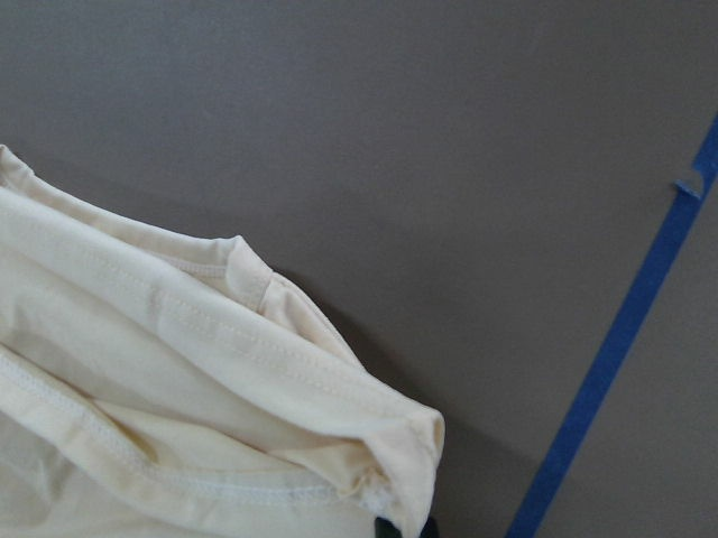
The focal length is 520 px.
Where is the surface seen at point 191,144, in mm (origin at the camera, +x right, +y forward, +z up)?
(-80, 247, 59)

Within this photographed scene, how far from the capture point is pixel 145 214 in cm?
25.1

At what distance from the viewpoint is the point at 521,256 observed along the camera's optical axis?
21.9 centimetres

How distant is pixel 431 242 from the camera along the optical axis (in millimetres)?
226

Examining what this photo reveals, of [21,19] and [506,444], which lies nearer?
[506,444]

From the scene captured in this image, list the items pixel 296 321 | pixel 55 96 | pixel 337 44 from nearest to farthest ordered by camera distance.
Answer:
pixel 296 321, pixel 337 44, pixel 55 96

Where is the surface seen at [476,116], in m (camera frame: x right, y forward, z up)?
(0.049, 0.222, 0.065)

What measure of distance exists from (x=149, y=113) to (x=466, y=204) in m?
0.16

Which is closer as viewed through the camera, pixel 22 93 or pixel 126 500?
pixel 126 500

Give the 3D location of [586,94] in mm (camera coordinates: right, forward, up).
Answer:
(93, 213, 71)

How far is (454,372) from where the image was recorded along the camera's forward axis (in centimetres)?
22.5

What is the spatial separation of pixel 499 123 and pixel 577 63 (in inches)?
1.52

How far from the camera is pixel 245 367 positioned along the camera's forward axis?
0.648 feet

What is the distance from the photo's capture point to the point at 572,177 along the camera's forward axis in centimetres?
21.5

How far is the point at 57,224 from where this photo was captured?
22.2cm

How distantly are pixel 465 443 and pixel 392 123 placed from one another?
14.3 cm

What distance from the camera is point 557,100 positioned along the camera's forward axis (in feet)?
0.71

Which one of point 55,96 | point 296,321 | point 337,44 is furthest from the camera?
point 55,96

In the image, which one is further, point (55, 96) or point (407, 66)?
point (55, 96)

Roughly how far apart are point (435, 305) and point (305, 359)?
0.07 metres

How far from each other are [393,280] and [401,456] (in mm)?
83

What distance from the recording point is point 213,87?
244 millimetres

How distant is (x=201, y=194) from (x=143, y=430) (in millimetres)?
108
